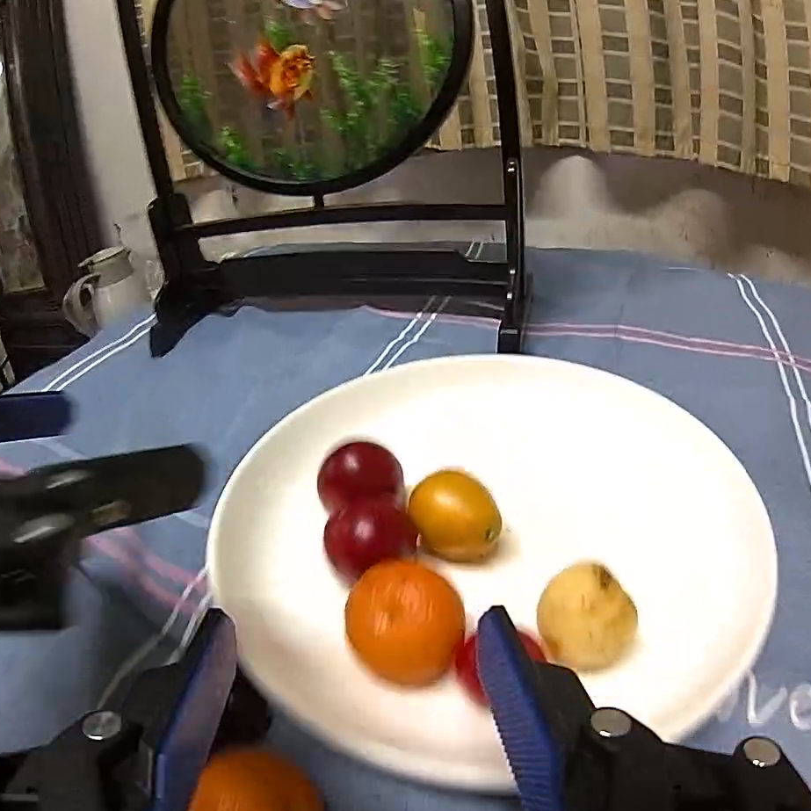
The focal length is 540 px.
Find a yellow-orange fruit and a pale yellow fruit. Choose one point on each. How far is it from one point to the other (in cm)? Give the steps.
Yellow-orange fruit: at (454, 514), depth ≈ 22.0 cm
Pale yellow fruit: at (587, 616), depth ≈ 17.0 cm
Difference in the image plane ≈ 5.1 cm
Depth difference = 22.0 - 17.0 = 5.0 cm
Straight-line distance = √(difference in the image plane² + depth difference²) = √(5.1² + 5.0²) = 7.1 cm
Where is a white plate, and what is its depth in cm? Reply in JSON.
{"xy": [630, 454], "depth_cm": 26.6}
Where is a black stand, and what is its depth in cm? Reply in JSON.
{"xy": [314, 50], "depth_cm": 33.5}
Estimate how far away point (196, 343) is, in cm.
47.8
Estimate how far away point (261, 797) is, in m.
0.138
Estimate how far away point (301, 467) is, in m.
0.288
